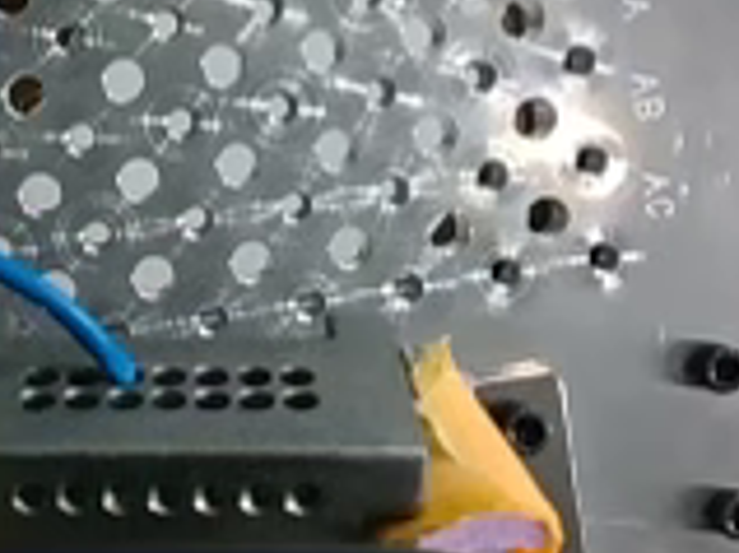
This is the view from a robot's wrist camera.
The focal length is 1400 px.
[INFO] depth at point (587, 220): 29.2 cm
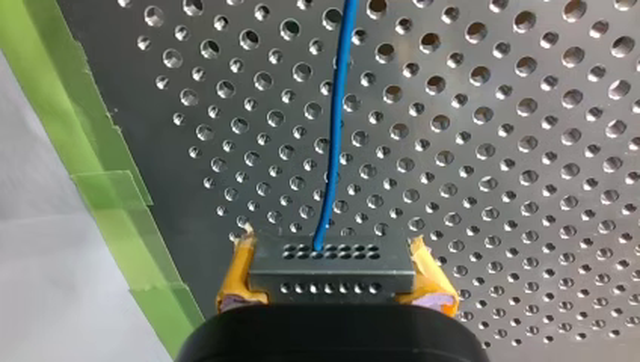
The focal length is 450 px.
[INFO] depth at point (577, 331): 29.7 cm
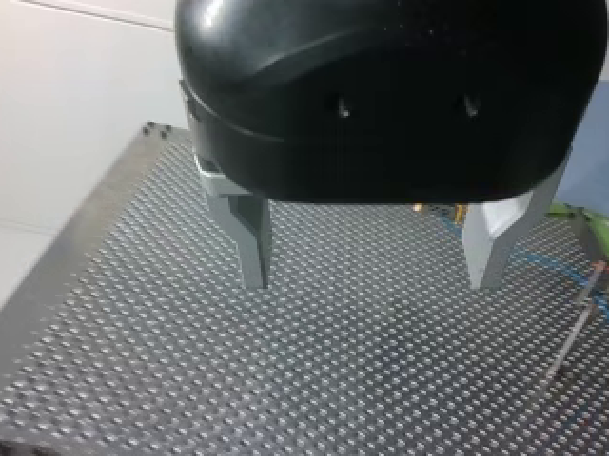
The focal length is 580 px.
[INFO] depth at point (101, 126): 160.3 cm
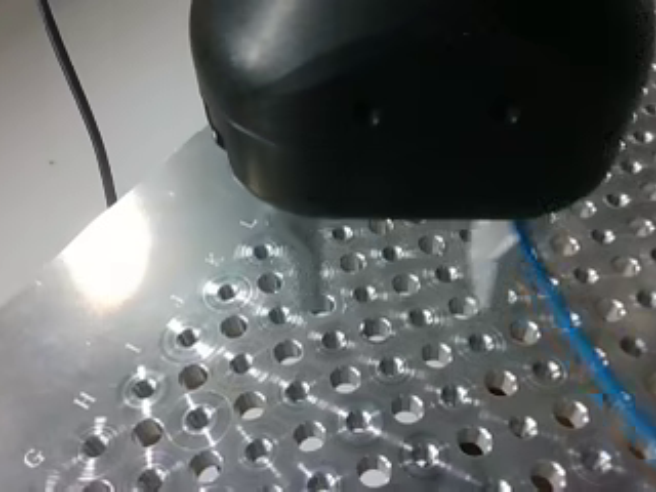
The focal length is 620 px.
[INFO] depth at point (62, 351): 19.4 cm
